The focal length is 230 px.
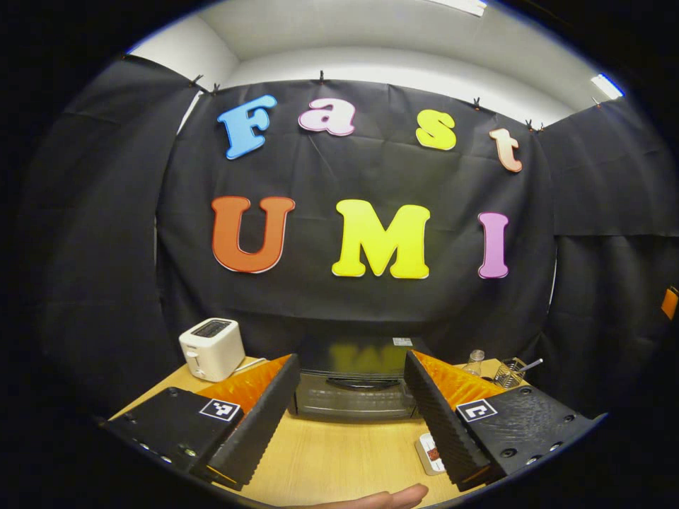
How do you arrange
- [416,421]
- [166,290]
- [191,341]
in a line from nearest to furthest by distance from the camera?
1. [416,421]
2. [191,341]
3. [166,290]

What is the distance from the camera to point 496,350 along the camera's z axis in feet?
2.609

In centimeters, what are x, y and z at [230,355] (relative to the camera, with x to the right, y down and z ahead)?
(-34.1, 34.5, 56.9)

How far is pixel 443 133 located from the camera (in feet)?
2.592

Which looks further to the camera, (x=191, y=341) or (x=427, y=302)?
(x=427, y=302)

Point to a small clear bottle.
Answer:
[476,360]

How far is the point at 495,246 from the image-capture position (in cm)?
78.3

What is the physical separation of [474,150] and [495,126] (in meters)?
0.290

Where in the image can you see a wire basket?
(510,372)

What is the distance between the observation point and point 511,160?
2.571 ft

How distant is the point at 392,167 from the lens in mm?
798

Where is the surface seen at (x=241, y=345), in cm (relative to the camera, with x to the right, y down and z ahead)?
(-34.2, 34.9, 66.5)

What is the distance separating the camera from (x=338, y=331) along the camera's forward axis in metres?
0.766

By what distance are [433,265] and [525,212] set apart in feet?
1.965

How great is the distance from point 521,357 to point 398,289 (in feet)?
2.952

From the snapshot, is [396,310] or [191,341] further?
[396,310]

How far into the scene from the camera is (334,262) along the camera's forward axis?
31.25 inches

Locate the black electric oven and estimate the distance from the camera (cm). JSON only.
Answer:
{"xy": [354, 394], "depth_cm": 38.1}

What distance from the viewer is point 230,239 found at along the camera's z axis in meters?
0.762

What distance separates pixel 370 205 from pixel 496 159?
2.301ft

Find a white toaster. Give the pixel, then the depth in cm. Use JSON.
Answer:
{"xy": [213, 348], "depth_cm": 49.0}
